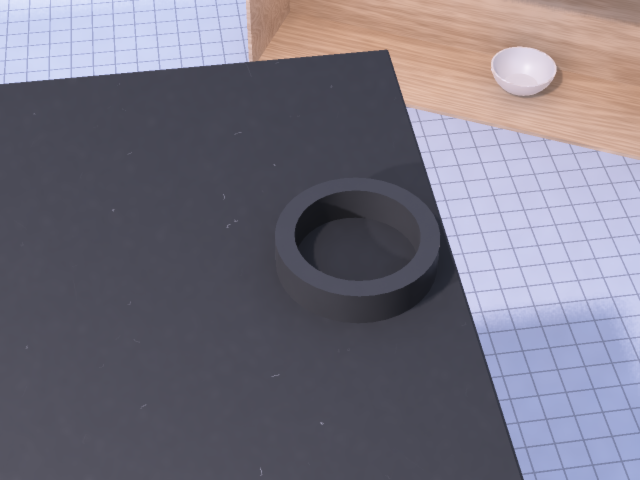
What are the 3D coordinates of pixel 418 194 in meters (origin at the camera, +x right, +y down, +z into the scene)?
(0.064, -0.030, 0.756)

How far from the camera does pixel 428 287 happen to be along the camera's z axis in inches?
27.29

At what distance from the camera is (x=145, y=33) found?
2044mm

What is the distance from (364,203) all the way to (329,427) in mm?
163

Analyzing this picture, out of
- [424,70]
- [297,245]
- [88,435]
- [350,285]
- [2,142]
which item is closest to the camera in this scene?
[88,435]

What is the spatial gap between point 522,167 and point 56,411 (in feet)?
4.17

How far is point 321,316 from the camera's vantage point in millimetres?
684

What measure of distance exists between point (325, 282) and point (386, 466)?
0.12 metres

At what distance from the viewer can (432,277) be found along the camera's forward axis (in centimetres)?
69.4

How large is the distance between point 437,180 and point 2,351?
1186mm

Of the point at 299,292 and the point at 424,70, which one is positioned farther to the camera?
the point at 424,70

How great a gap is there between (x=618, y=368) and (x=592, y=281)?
0.508 feet

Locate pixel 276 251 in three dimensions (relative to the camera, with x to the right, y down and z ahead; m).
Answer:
(-0.026, 0.007, 0.694)

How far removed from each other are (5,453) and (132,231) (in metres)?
0.17

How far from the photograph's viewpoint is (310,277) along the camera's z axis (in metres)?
0.67

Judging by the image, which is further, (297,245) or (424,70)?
(424,70)

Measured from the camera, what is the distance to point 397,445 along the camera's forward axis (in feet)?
2.04

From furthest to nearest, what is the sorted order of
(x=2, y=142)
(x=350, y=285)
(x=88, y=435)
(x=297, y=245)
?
(x=2, y=142), (x=297, y=245), (x=350, y=285), (x=88, y=435)

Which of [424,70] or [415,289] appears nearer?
[415,289]

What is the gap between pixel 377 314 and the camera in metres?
0.68

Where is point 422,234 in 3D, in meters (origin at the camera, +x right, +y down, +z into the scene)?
(0.062, -0.003, 0.697)

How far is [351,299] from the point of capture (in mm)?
665

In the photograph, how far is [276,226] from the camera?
70.2cm
